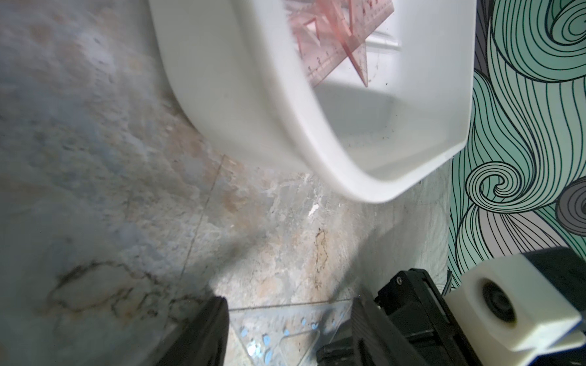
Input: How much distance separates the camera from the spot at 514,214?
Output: 20.3 in
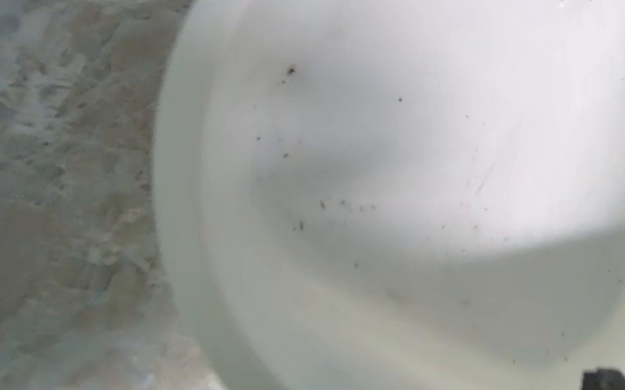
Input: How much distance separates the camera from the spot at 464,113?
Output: 5.8 in
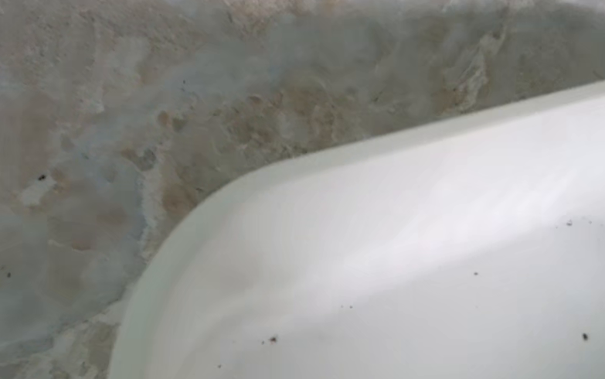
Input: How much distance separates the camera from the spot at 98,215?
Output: 6.1 in
